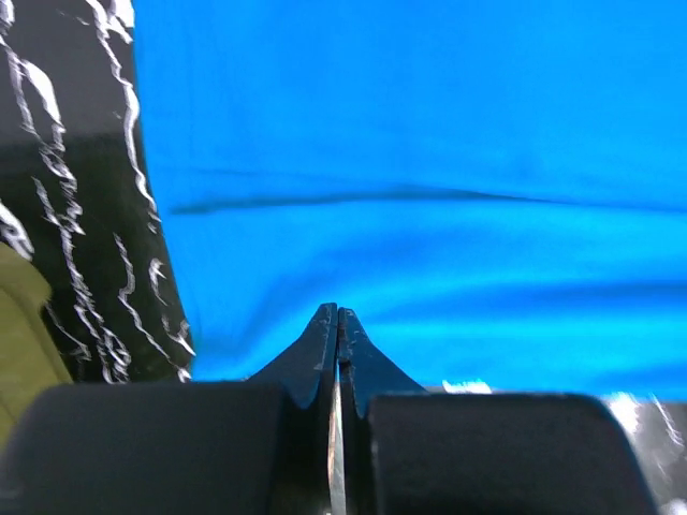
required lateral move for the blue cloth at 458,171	Right
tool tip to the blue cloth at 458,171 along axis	6.5 centimetres
